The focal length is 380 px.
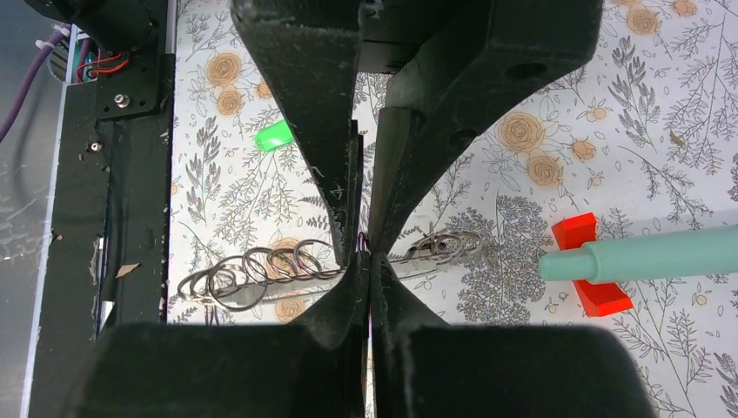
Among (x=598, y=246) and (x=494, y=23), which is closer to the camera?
(x=494, y=23)

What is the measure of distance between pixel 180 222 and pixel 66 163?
5.83 inches

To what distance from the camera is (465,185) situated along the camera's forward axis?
0.332 m

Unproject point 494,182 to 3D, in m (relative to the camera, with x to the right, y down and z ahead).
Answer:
(0.107, -0.027, 0.329)

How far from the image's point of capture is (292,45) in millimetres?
66

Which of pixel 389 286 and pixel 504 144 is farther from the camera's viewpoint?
pixel 504 144

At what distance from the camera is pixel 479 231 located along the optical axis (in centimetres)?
32.1

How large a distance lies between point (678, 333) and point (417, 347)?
1.147 feet

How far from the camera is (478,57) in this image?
2.68 inches

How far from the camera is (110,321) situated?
34.0 centimetres

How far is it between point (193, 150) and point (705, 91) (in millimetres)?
474

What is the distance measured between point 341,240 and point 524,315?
219 millimetres

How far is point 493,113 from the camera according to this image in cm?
9.1

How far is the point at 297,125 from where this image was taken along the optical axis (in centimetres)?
9.5

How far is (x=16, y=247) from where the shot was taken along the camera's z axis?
0.368m

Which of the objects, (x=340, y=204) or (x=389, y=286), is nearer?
(x=389, y=286)

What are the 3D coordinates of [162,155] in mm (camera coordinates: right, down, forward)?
(-211, -58, 375)

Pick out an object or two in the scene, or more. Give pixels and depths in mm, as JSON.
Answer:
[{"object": "teal stick", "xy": [645, 254], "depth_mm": 268}]
